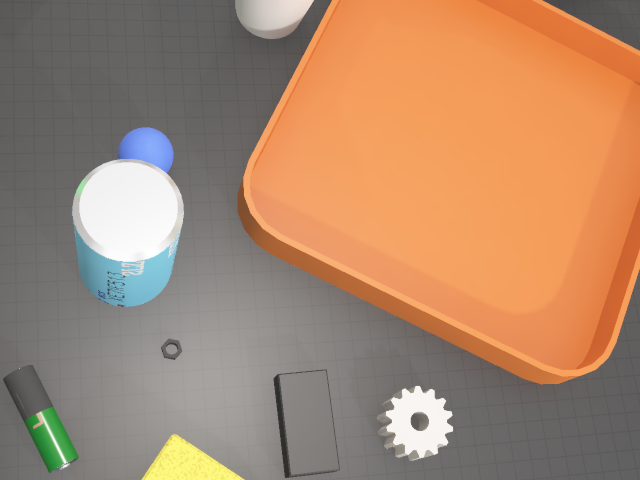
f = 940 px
> How far is it from point (91,429) over to the ball at (147,147)?
A) 19.9 cm
B) 86.7 cm
C) 9.5 cm
D) 41.5 cm
A) 19.9 cm
> From this vantage point, how far off is the gear at (425,417)?
A) 67.0 cm
B) 127.0 cm
C) 457.4 cm
D) 241.0 cm
A) 67.0 cm
> Would you say point (411,143) or the block at (306,423) is farther from the camera?
A) the block at (306,423)
B) point (411,143)
B) point (411,143)
> depth of the can at (127,231)
A) 55.9 cm
B) 37.3 cm
C) 83.7 cm
A) 55.9 cm
> Give me the depth of the ball at (147,147).
A) 29.4 cm
B) 66.6 cm
C) 100.2 cm
D) 44.2 cm
B) 66.6 cm
> Between the block at (306,423) and the gear at (425,417), what's the distance?
A) 8.7 cm
B) 12.3 cm
C) 6.2 cm
A) 8.7 cm
